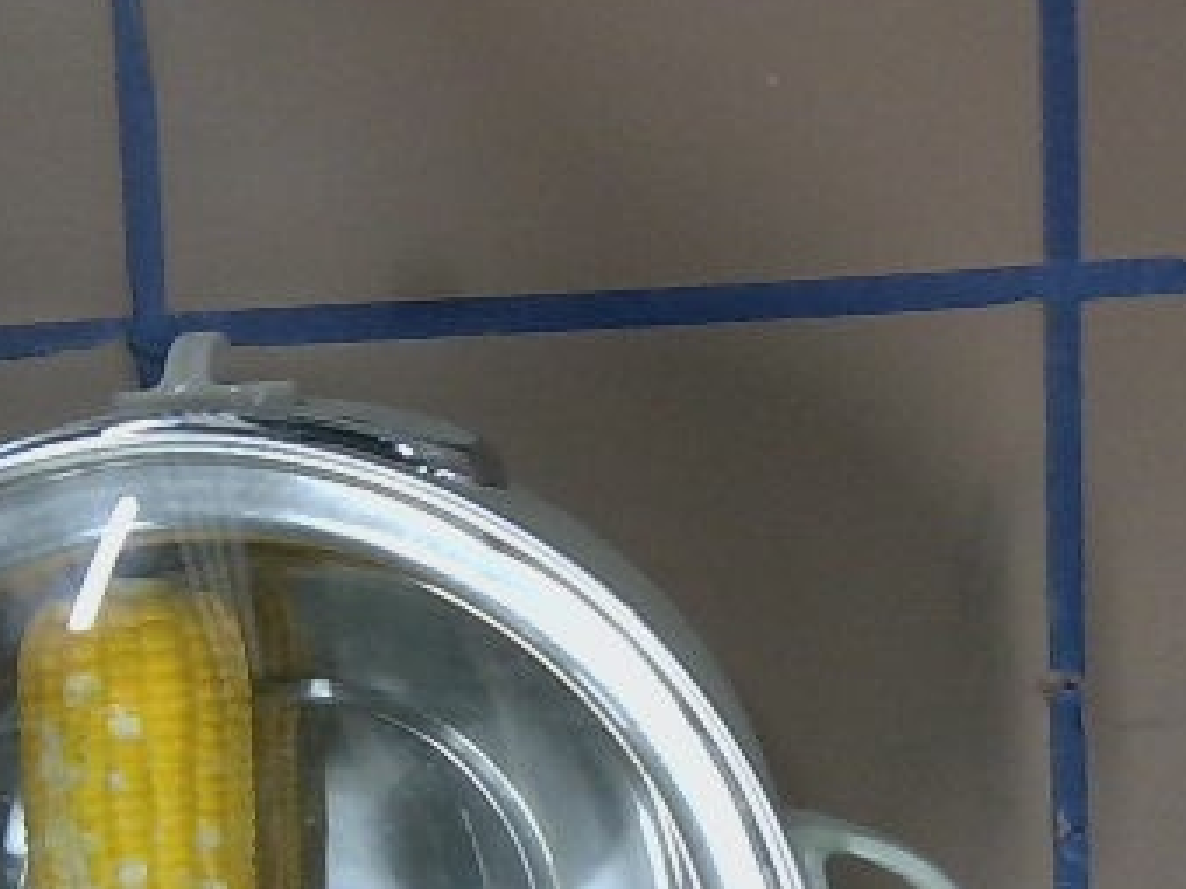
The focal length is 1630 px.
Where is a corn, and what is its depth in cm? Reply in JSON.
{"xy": [141, 694], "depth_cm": 34.6}
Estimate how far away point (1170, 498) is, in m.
0.435
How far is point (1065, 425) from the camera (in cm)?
43.3
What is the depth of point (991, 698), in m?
0.440
